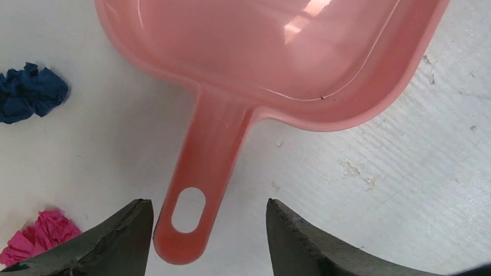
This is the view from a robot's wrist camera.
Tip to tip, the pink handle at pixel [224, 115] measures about 8 cm.
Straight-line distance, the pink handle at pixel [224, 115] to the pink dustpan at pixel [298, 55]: 5 cm.
